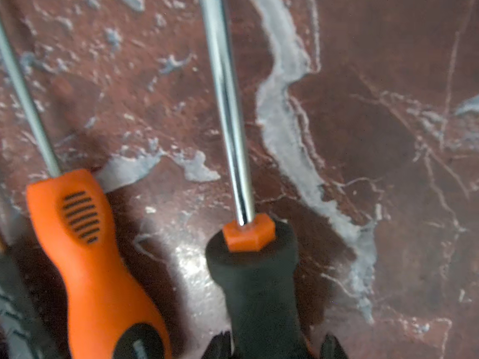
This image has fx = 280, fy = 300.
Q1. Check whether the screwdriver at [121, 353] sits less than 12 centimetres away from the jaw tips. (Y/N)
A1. Y

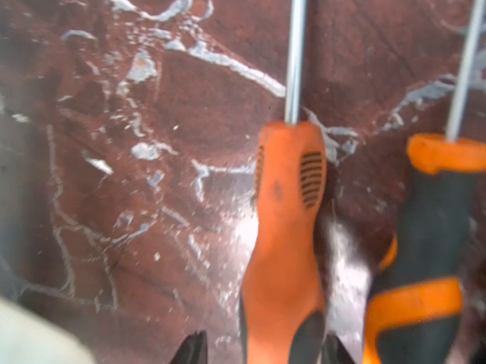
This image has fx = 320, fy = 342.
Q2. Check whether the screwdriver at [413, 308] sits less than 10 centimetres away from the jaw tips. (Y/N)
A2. Y

